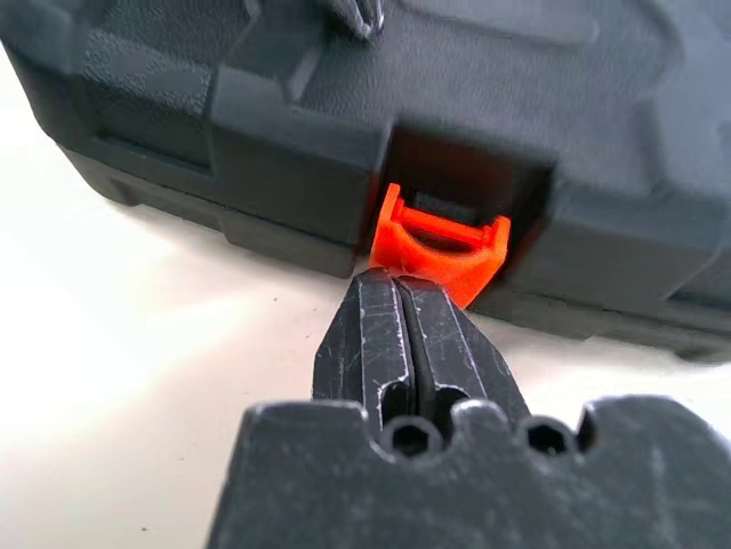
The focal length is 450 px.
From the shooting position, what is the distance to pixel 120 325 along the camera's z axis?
0.416 ft

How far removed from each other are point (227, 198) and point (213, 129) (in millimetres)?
21

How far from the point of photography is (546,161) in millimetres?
91

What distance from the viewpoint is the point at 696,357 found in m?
0.132

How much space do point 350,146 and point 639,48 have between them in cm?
7.9

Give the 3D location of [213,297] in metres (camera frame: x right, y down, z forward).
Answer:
(-0.044, 0.008, 0.134)

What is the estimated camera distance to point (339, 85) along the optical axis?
0.096 meters

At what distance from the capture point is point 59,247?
13.6 cm

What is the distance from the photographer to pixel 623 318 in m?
0.112

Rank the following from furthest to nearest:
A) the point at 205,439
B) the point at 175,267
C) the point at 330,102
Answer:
1. the point at 175,267
2. the point at 205,439
3. the point at 330,102

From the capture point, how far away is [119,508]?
0.106 m

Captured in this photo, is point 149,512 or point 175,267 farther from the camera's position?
point 175,267

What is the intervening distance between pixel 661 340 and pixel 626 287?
0.034 meters

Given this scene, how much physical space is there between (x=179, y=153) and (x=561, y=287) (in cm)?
9.3

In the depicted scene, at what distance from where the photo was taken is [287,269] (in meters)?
0.141

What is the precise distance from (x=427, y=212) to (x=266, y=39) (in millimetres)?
51

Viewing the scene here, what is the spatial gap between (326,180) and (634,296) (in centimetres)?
7.5

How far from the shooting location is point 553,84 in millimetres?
102

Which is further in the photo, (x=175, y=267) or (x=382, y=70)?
(x=175, y=267)

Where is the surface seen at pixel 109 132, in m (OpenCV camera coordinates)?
(-0.059, -0.033, 0.106)

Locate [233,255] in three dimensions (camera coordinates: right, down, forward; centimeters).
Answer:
(-4.0, -0.5, 14.1)

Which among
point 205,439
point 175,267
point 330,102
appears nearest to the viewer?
point 330,102

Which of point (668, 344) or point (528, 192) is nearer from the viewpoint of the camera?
point (528, 192)
